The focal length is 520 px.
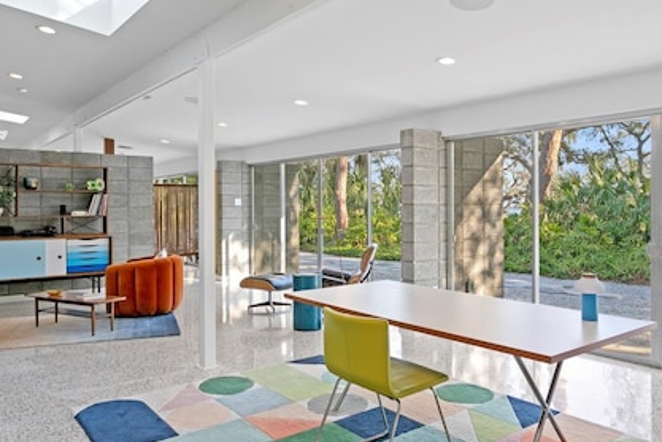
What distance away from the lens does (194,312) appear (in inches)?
247

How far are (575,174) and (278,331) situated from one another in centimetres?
337

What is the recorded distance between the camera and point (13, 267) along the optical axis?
7.14 metres

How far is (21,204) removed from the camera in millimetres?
7490

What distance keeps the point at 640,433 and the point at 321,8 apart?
10.3 ft

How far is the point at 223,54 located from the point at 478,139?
3343mm

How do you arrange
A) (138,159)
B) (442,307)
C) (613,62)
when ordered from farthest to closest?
(138,159) → (613,62) → (442,307)

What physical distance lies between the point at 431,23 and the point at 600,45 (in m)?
1.32

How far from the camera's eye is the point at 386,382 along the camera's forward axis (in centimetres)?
230

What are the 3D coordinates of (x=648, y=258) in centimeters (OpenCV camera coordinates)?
(271, 31, 451)

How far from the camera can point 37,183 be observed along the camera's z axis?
7.55 meters

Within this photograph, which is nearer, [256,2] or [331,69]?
[256,2]

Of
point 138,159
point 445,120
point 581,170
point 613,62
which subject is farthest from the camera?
point 138,159

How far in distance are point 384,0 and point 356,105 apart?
2878 millimetres

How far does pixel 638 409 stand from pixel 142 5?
4384 mm

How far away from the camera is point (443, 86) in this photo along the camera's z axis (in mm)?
5077

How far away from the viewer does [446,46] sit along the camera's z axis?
3.91 m

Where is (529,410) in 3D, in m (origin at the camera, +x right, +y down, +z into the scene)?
(1.23, 1.17, 3.30)

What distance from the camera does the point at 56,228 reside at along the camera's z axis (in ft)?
25.4

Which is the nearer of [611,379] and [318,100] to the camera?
[611,379]

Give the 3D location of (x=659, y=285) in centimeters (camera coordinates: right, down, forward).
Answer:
(273, 53, 440)

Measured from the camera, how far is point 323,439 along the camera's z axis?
9.48ft
